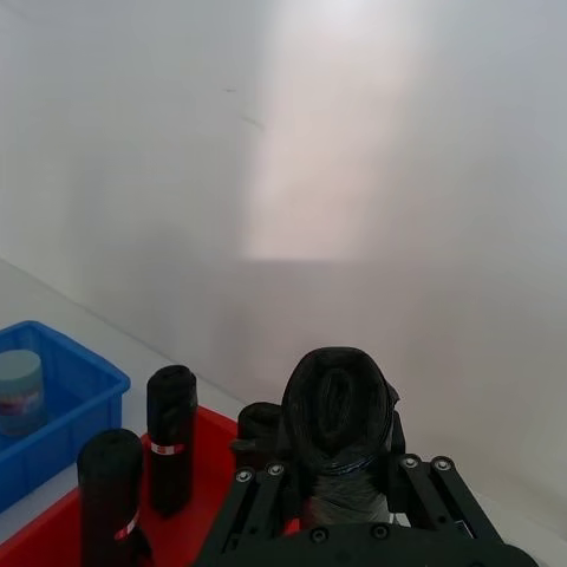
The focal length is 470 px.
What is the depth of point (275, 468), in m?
0.138
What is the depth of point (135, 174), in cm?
56.4
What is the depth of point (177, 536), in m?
0.439
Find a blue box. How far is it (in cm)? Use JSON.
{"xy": [6, 467], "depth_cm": 40.4}
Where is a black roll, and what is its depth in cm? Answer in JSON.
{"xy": [171, 389], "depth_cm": 38.8}
